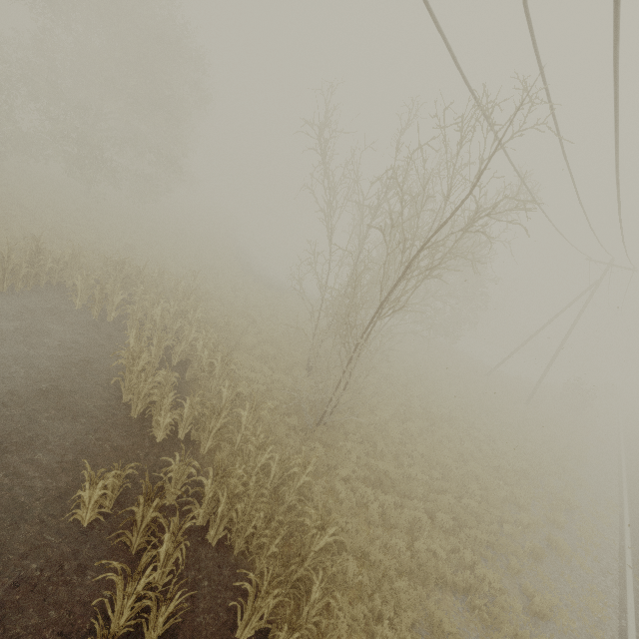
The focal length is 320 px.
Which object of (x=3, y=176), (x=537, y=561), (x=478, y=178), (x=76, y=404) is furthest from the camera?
(x=3, y=176)

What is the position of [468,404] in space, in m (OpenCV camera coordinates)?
(9.15, 5.23, 19.58)

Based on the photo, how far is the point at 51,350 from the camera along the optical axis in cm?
1023

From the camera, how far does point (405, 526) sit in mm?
9180

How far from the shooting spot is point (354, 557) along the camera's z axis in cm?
726

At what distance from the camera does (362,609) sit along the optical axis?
22.0ft

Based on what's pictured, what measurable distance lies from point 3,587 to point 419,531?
30.9ft

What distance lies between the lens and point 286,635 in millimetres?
5277

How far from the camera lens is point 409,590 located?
7.54 metres

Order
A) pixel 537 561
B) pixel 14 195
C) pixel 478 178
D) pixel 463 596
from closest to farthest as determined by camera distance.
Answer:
pixel 478 178
pixel 463 596
pixel 537 561
pixel 14 195

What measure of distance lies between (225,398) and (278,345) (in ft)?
22.3

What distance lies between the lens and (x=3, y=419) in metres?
7.57

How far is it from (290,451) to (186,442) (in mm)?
3077

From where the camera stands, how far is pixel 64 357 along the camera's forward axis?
1018 centimetres

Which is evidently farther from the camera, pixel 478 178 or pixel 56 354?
pixel 56 354

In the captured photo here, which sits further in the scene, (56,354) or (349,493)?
(56,354)

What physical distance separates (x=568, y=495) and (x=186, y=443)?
1557cm

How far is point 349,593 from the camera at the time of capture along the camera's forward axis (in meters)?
7.11

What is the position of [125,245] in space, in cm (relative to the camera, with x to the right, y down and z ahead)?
(-1247, -478, 2052)

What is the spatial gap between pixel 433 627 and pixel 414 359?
59.0 ft

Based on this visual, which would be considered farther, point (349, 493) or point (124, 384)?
point (124, 384)

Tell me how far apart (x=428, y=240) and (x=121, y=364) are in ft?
34.5
